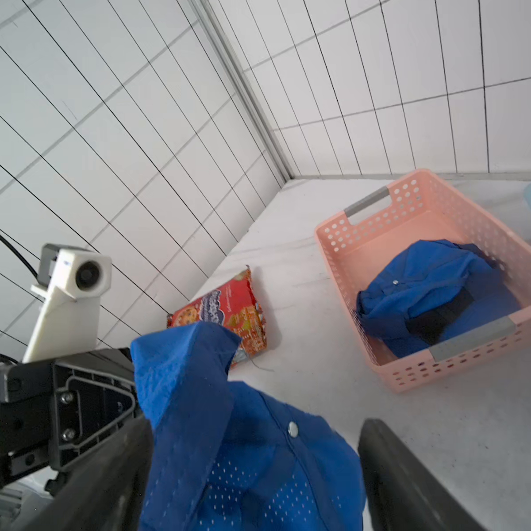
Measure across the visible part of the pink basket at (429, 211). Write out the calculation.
Physical size ≈ 29.7 cm
Edge pixels: (409, 173), (487, 360)
Apparent size = √((487 − 409)² + (360 − 173)²) = 203 px
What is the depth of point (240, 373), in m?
0.548
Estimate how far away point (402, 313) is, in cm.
38.4
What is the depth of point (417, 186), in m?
0.516
